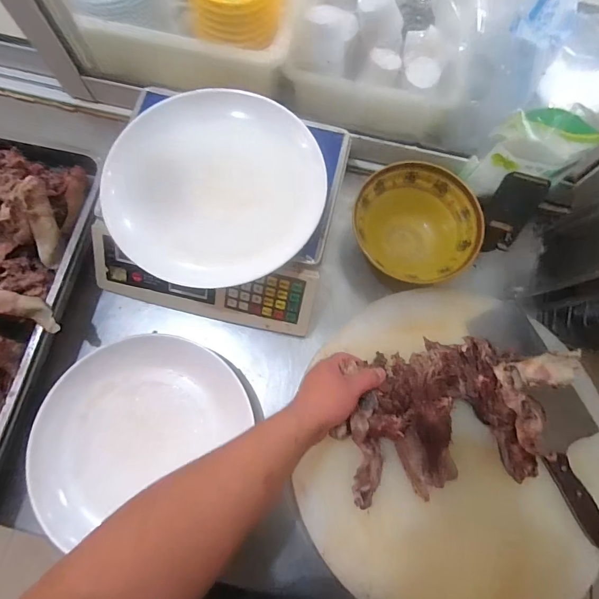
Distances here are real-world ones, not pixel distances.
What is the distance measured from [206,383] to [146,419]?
0.098 meters

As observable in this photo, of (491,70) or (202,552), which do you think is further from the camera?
(491,70)

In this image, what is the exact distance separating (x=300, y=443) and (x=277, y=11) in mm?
657

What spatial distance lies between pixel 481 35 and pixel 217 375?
0.678 metres

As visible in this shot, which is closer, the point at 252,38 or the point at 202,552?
the point at 202,552

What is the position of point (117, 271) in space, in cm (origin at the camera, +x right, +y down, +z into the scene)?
(-27.7, -4.3, 57.4)

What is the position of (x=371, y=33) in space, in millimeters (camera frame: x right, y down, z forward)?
(124, -458, 649)

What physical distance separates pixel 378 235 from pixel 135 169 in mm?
379

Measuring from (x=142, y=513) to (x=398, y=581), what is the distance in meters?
0.373

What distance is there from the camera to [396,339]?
573 millimetres

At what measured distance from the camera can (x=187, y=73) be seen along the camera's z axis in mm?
694

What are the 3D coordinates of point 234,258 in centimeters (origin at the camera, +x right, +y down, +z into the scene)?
(-8.5, -5.4, 49.7)

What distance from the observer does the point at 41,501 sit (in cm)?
48.5

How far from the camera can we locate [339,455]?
497mm

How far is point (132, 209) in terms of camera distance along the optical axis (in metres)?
0.474

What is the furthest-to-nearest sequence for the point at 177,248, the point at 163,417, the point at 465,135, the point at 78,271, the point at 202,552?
the point at 465,135 > the point at 78,271 > the point at 163,417 > the point at 177,248 > the point at 202,552

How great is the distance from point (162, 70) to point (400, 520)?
0.822 m

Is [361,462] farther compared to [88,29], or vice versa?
[88,29]

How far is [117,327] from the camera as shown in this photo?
0.596m

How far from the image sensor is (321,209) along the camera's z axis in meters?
0.498

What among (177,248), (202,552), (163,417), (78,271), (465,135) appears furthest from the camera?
(465,135)

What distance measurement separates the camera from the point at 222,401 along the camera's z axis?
0.533 m

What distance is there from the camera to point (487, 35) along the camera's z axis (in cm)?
60.6
